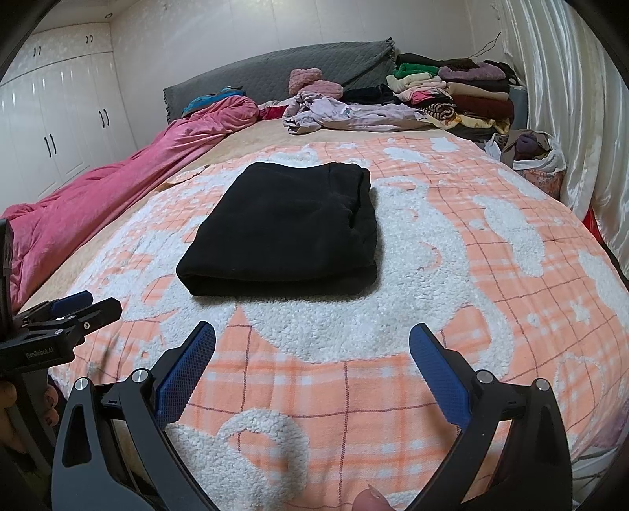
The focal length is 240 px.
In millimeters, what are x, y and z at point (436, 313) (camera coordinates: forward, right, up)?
(179, 103, -46)

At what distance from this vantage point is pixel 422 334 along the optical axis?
0.10 m

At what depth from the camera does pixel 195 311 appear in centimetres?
22.3

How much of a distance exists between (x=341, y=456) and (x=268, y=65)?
2323 mm

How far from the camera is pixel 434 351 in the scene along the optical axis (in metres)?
0.09

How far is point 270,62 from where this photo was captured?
1.54 metres

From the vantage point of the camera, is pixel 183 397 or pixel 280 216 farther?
pixel 280 216

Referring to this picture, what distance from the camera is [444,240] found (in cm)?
24.0

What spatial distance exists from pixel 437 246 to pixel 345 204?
0.362 feet

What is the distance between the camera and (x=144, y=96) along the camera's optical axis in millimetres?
1733

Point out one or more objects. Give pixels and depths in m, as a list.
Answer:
- crumpled lilac garment (346, 112): 0.891 m
- grey headboard (275, 71): 1.575 m

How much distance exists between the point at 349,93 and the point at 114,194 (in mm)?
1699

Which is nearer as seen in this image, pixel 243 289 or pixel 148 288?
pixel 243 289

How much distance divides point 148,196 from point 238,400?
2.535 ft

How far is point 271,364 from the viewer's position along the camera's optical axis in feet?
0.57

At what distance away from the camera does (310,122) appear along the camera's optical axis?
35.06 inches

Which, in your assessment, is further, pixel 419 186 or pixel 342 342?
pixel 419 186

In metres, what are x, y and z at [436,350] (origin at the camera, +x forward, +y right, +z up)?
(0.084, 0.050, -0.037)
